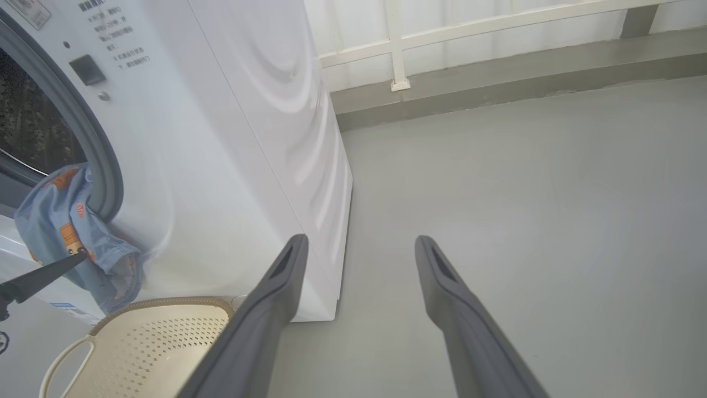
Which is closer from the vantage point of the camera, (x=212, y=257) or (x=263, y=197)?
(x=263, y=197)

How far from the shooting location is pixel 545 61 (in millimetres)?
988

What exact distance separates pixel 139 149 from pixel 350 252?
0.44 metres

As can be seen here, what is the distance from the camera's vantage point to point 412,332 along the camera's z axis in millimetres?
460

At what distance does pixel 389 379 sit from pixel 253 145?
1.265 feet

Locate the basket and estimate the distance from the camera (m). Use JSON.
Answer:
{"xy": [155, 343], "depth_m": 0.526}

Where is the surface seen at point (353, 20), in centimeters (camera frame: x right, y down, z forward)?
(0.2, -73.6, 98.9)

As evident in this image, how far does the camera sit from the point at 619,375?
1.110 ft

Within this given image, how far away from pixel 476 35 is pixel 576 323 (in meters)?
1.11

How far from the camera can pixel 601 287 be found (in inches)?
16.79

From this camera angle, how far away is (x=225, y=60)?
0.26m

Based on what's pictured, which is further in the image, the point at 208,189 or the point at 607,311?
the point at 607,311

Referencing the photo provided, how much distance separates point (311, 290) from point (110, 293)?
288 mm

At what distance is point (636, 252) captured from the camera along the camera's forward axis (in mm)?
451

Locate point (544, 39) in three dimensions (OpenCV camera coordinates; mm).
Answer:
(757, -712, 1038)

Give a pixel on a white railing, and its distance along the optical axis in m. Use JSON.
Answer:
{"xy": [397, 50], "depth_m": 1.036}

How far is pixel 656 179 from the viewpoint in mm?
549

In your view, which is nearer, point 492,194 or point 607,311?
point 607,311

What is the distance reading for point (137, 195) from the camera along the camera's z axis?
1.073 feet
